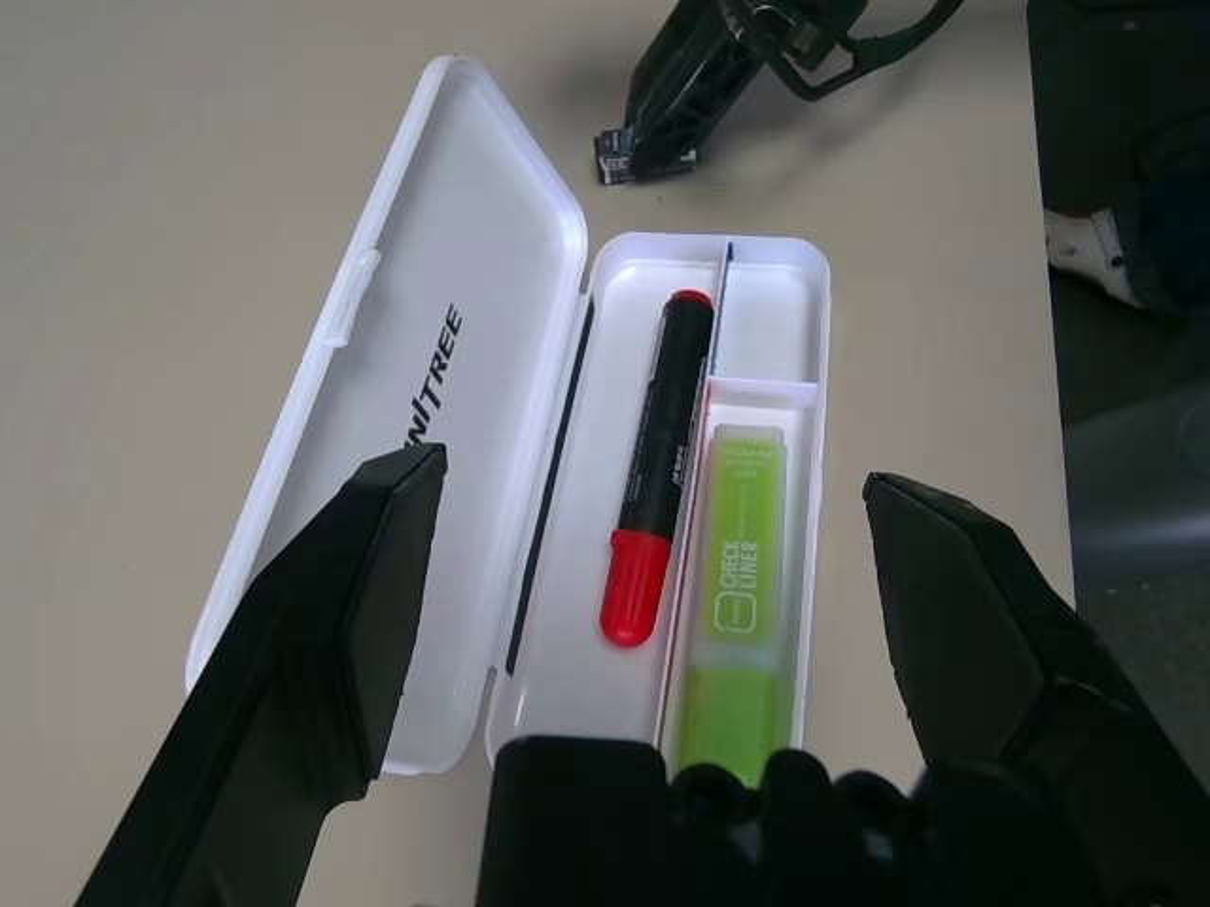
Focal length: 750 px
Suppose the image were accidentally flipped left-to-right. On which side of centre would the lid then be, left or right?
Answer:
right
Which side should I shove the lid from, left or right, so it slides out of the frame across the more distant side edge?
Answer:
left
